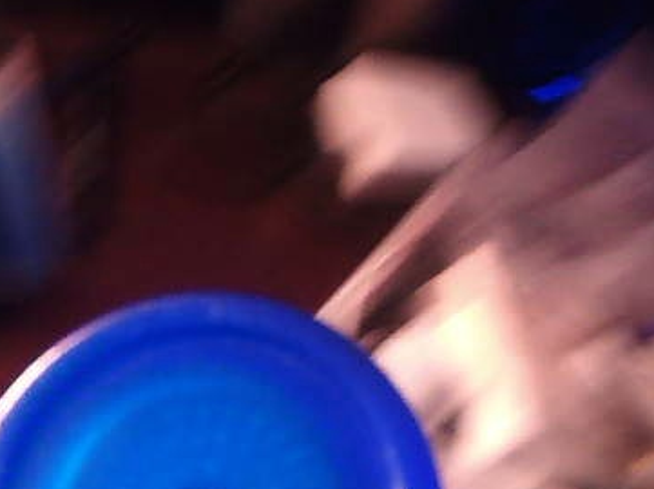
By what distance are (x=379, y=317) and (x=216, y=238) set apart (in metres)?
0.118

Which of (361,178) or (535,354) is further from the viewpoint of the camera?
(361,178)

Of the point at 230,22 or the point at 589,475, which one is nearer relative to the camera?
the point at 589,475

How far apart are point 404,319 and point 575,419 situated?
0.212ft

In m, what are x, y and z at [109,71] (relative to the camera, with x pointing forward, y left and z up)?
(0.435, 0.117, 0.093)

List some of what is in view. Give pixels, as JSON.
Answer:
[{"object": "blue cap", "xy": [196, 471]}]

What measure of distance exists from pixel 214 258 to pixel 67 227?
0.066 metres

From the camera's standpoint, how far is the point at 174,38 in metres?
0.476

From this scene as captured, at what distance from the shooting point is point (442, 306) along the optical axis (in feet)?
0.985

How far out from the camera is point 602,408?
0.283 metres

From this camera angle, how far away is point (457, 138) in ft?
1.502

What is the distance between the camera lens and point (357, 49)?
501 millimetres

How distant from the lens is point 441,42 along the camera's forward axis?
50.8 cm

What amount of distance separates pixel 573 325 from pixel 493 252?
3.9 cm

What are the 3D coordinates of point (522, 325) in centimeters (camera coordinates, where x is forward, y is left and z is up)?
(29.8, -7.0, -2.9)

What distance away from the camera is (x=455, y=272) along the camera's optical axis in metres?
0.313

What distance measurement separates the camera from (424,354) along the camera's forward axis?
0.936 feet
